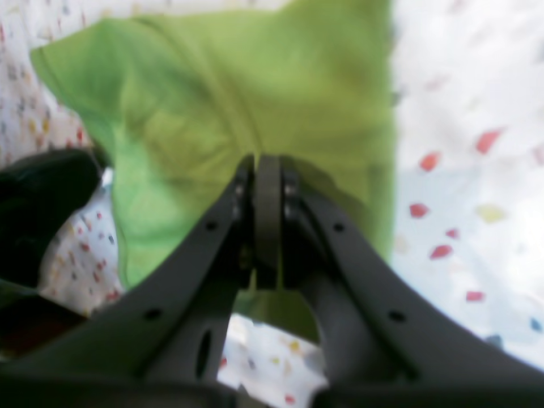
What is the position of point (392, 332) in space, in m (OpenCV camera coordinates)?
(0.021, 0.023, 0.055)

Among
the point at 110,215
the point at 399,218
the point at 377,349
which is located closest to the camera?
the point at 377,349

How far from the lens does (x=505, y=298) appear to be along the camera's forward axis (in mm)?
146

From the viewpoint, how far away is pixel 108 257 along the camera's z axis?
1.020 ft

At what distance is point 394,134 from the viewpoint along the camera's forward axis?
0.15 m

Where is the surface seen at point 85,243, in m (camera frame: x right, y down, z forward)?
(-0.195, 0.041, 0.325)

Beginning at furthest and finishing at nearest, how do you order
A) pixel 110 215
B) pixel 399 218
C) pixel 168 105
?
pixel 110 215 > pixel 168 105 > pixel 399 218

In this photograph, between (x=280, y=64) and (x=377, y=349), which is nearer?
(x=377, y=349)

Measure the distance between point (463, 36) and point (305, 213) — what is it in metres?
0.11

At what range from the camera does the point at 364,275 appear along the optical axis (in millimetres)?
68

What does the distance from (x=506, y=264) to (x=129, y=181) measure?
225 millimetres

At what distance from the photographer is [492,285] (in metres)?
0.15

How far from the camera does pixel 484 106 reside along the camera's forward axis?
13.1 centimetres

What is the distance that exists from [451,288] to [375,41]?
126 millimetres

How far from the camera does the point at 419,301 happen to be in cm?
6.2

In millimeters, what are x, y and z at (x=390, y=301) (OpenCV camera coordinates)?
(23, 19, 62)

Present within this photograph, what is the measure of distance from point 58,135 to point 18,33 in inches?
3.82

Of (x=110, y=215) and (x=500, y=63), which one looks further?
(x=110, y=215)

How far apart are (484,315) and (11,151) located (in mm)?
462

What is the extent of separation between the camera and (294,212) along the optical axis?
9.3cm

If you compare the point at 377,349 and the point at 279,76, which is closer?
the point at 377,349

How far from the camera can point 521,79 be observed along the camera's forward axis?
0.403 ft

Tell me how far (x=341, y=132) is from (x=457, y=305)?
0.11 m
